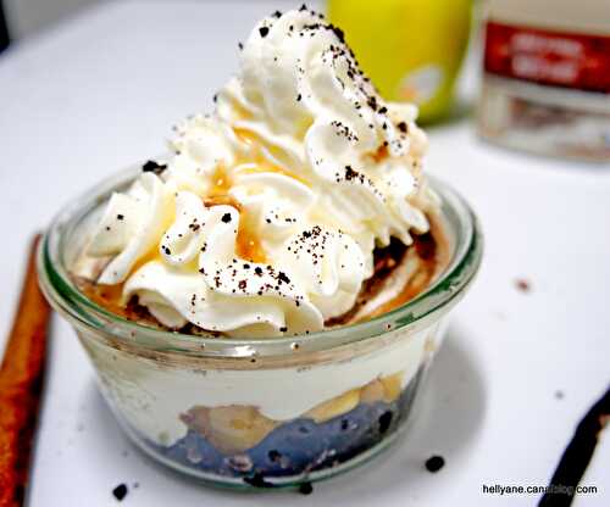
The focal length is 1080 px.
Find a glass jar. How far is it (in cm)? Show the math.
Pixel: (261, 379)
Edges: (93, 361), (422, 375)
Size in pixels = sqrt((422 - 93)^2 + (375 - 361)^2) = 329 px
Real size ≈ 7.4 cm
Distance from the camera = focal length * real size / size in pixels = 1080 * 7.4 / 329 = 24.3 cm
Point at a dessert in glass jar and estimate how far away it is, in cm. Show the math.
Pixel: (270, 272)
Edges: (178, 469), (358, 67)
Size in pixels = sqrt((358 - 178)^2 + (469 - 67)^2) = 440 px
Real size ≈ 10.2 cm
Distance from the camera = focal length * real size / size in pixels = 1080 * 10.2 / 440 = 25.0 cm
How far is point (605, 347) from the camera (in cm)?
29.2
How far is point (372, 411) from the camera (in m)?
0.25
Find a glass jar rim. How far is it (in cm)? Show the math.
Pixel: (258, 345)
Edges: (45, 294), (466, 287)
Size in pixels = sqrt((466 - 45)^2 + (294 - 287)^2) = 421 px
Real size ≈ 9.5 cm
Distance from the camera = focal length * real size / size in pixels = 1080 * 9.5 / 421 = 24.4 cm
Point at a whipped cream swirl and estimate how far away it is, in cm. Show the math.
Pixel: (270, 194)
Edges: (150, 311), (375, 92)
Size in pixels = sqrt((375 - 150)^2 + (311 - 92)^2) = 314 px
Real size ≈ 7.4 cm
Distance from the camera = focal length * real size / size in pixels = 1080 * 7.4 / 314 = 25.5 cm
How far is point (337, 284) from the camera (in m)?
0.24
